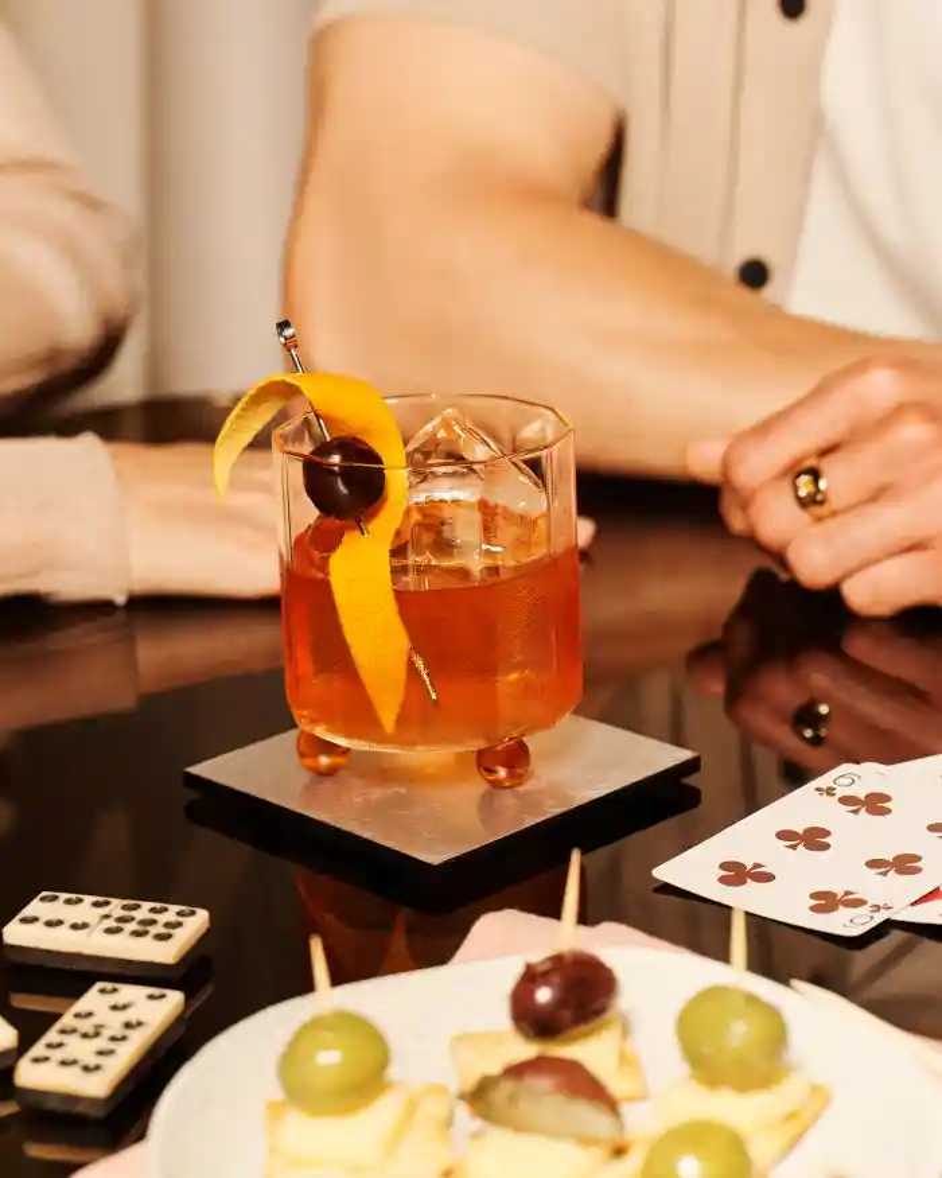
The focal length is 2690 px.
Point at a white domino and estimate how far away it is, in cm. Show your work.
Pixel: (98, 1048)
Edge pixels: (20, 1103), (179, 991)
Apparent size = √((179 - 20)² + (1103 - 991)²) = 194 px
Real size ≈ 4.5 cm
Distance = focal length × real size / apparent size = 2690 × 4.5 / 194 = 62.4 cm
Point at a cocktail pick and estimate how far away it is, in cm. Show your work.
Pixel: (320, 424)
Edge pixels: (280, 319), (436, 704)
Apparent size = √((436 - 280)² + (704 - 319)²) = 415 px
Real size ≈ 12.0 cm
Distance = focal length × real size / apparent size = 2690 × 12.0 / 415 = 77.8 cm
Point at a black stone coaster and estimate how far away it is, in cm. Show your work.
Pixel: (455, 797)
Edge pixels: (189, 785), (693, 793)
Apparent size = √((693 - 189)² + (793 - 785)²) = 504 px
Real size ≈ 14.2 cm
Distance = focal length × real size / apparent size = 2690 × 14.2 / 504 = 75.8 cm
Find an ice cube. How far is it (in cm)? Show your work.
Pixel: (466, 505)
Edge pixels: (459, 412), (468, 579)
Apparent size = √((468 - 459)² + (579 - 412)²) = 167 px
Real size ≈ 4.7 cm
Distance = focal length × real size / apparent size = 2690 × 4.7 / 167 = 75.7 cm
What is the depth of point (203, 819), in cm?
76.0
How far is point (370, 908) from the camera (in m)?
0.699
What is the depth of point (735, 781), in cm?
78.2
